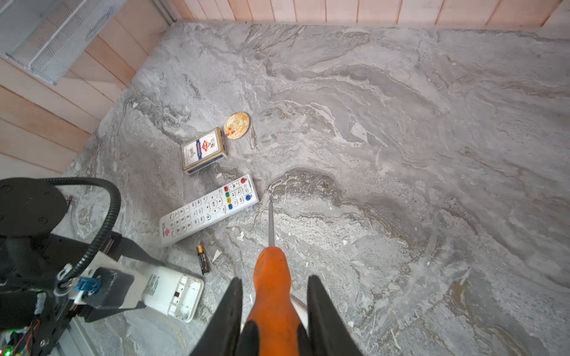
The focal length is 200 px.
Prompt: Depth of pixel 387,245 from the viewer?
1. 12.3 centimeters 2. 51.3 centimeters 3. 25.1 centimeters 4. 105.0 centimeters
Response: 3.

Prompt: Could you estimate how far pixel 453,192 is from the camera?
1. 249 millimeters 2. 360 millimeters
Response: 1.

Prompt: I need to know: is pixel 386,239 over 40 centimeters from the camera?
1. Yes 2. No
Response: 2.

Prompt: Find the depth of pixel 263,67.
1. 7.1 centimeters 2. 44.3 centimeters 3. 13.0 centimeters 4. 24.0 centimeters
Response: 2.

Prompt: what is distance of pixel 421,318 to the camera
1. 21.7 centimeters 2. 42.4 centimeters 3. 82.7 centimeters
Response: 1.

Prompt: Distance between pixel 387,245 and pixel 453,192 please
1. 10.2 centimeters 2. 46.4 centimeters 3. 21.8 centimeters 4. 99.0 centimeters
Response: 1.

